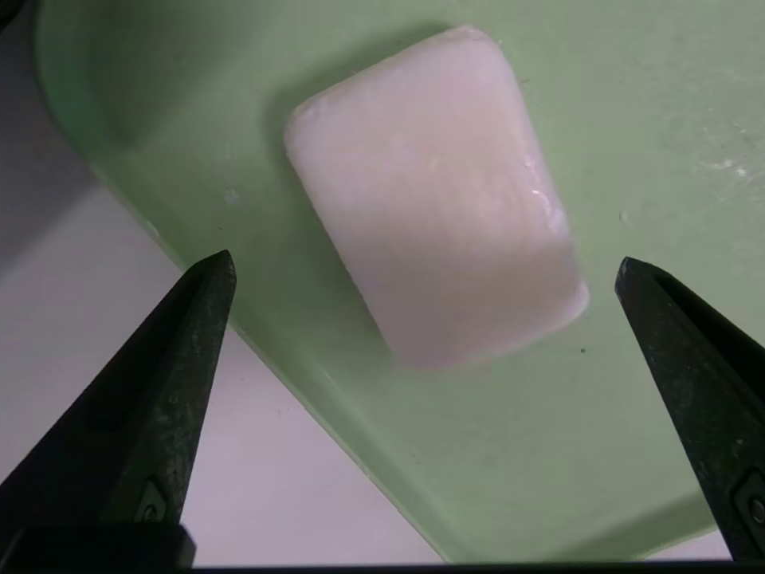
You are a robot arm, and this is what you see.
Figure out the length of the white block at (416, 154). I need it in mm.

84 millimeters.

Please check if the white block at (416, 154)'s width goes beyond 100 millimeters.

No.

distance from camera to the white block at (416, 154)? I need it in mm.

126 millimeters.

